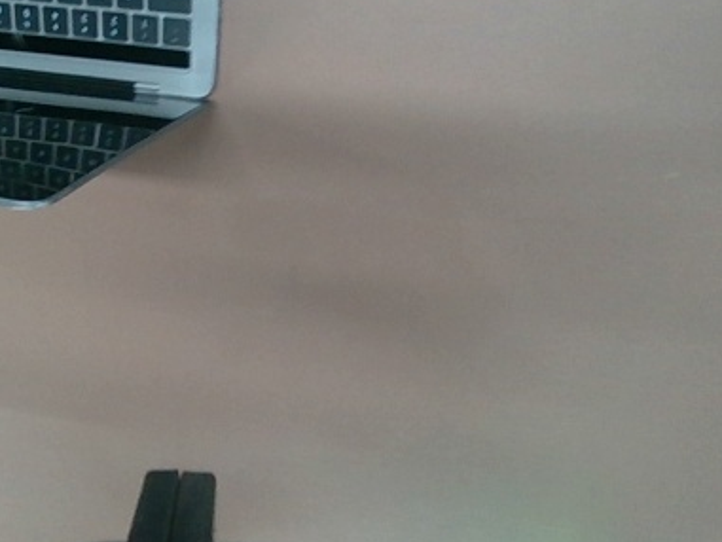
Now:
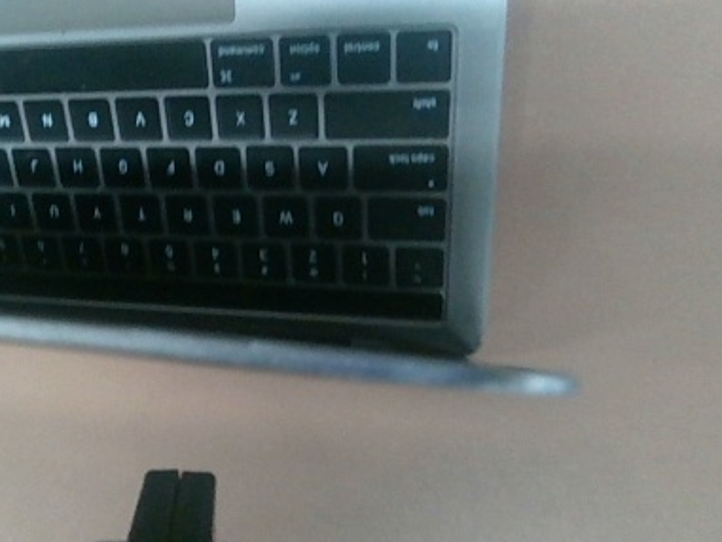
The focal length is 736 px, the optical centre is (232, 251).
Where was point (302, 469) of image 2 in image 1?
[105, 189]
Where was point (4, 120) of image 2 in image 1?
out of view
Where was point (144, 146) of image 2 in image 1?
out of view
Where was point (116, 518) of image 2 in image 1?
out of view
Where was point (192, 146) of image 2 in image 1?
out of view
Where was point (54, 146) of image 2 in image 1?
out of view
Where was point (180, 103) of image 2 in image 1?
out of view
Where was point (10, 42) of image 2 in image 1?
out of view
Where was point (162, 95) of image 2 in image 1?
out of view
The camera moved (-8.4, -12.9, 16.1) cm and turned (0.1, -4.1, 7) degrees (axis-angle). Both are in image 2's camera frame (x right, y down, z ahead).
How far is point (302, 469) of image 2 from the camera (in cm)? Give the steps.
Same point in image 1: (105, 189)
Lens distortion: small
Without the rotation = (105, 189) rotated by (-0.1, 4.1, -7) degrees = (152, 203)
Shift in y = 203 - 469 = -266 px
Pixels from centre = 203 - 251 = -48 px
Depth = (focal length * move down - pixels from centre * move ahead) / shift = (736 * (-12.9) - (-48) * 16.1) / (-266) = (-9494.4 - (-772.8)) / (-266) = -8721.6 / (-266) = 32.8 cm
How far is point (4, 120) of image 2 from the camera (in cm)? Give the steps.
Same point in image 1: out of view, so can't triangulate
Depth ~ 28.2 cm
